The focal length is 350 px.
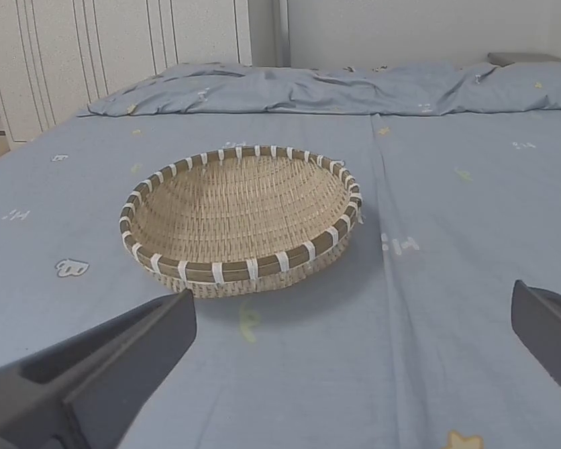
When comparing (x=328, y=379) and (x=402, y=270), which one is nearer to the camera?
(x=328, y=379)

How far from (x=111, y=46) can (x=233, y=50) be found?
1.897ft

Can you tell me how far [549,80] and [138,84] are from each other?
1367 millimetres

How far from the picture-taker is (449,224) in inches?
16.87

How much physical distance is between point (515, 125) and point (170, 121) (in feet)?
2.87

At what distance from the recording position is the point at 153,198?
45.2 cm

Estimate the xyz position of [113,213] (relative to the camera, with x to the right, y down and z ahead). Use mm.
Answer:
(-260, -8, 541)

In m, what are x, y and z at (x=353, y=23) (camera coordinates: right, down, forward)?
(0.358, -1.039, 1.587)

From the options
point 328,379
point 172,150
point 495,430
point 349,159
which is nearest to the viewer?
point 495,430

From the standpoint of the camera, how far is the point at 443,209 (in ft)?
1.50

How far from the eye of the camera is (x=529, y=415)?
0.726 feet

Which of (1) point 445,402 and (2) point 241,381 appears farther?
(2) point 241,381

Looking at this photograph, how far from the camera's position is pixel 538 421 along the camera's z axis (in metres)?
0.21

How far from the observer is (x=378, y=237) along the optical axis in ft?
1.40

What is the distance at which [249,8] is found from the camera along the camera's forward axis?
4.011 ft

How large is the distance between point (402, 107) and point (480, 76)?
0.30 meters

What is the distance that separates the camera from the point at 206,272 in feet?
0.94

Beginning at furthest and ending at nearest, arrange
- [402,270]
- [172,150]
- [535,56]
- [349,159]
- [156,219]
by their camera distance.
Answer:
[535,56] → [172,150] → [349,159] → [156,219] → [402,270]

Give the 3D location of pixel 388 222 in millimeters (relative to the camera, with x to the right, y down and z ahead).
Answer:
(138, 1, 445)

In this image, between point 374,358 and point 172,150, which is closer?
point 374,358

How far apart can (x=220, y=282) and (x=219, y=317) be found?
8.0 cm

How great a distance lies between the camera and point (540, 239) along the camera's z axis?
370 millimetres

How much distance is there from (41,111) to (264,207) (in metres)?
1.77
